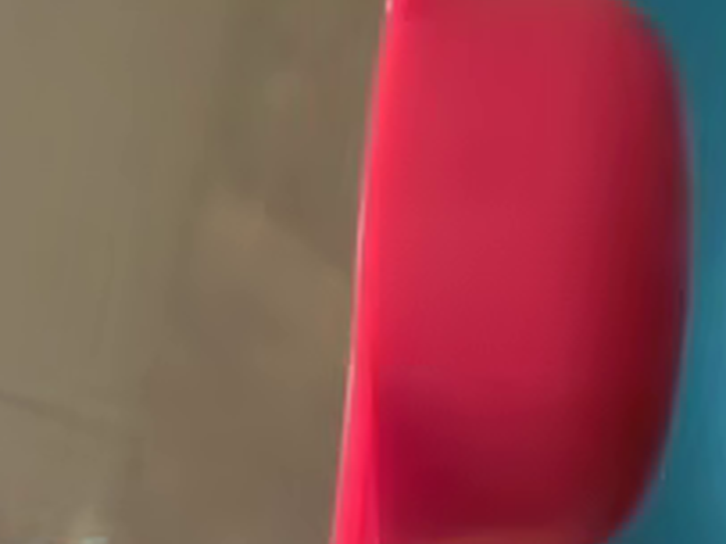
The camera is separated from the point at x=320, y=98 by 71.4 cm.
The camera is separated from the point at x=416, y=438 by 9.7 cm.
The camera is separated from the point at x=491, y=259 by 9.6 cm.
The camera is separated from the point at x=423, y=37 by 10.3 cm.
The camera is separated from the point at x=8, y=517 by 98.6 cm.
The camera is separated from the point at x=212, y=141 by 94.2 cm.
